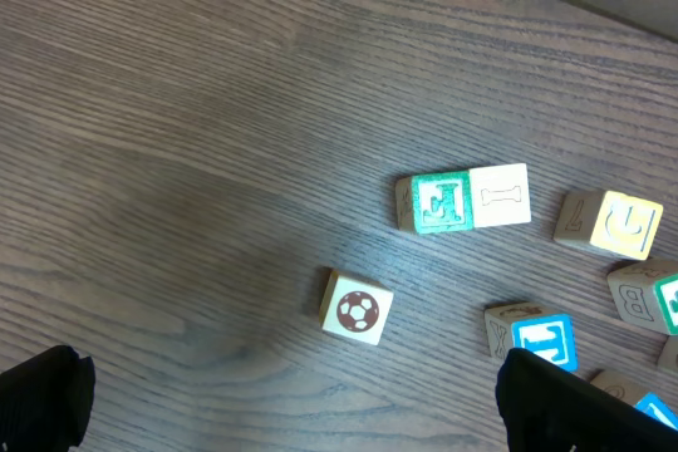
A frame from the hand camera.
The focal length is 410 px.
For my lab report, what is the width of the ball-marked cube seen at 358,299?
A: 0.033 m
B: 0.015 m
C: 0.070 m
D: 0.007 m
A
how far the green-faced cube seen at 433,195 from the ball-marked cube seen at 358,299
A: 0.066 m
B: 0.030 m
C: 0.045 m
A
